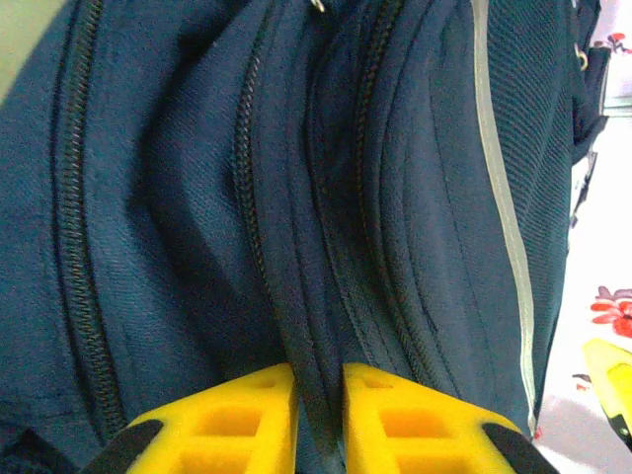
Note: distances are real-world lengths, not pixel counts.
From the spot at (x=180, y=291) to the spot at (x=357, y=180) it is 51 millimeters.
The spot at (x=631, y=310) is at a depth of 650 millimeters.
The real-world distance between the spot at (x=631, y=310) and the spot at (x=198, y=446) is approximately 813 millimeters.
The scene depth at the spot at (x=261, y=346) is 95 millimeters.
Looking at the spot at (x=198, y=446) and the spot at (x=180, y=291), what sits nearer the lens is the spot at (x=198, y=446).
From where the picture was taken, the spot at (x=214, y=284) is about 94 millimeters away.
